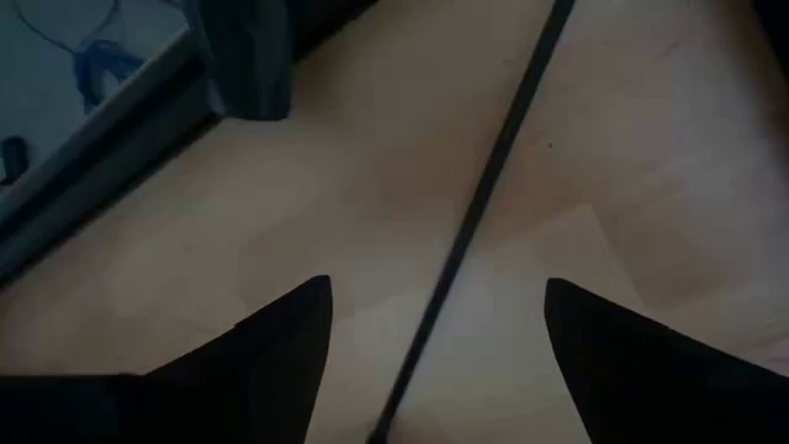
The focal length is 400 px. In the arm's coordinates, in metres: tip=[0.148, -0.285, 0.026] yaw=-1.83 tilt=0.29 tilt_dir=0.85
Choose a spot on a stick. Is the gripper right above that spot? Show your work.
Stick: pixel (475, 211)
Spot straight below the gripper: (451, 257)
Error right in the image ≈ 0.008 m
Error up in the image ≈ 0.017 m
Image right, in the arm's axes = (cos(yaw), sin(yaw)) = (cos(-1.83), sin(-1.83)) = (-0.256, -0.967)
Image up, in the arm's axes = (-sin(yaw), cos(yaw)) = (0.967, -0.256)
Move = error right × image right + error up × image up = 0.008 × (-0.256, -0.967) + 0.017 × (0.967, -0.256) = (0.014, -0.012) m
Goal = tip + move = (0.148, -0.285) + (0.014, -0.012) = (0.162, -0.297) m
Length of the move = √(0.014² + (-0.012)²) = 0.018 m
Lined up (within 0.02 m)? 0.018 < 0.02, so yes
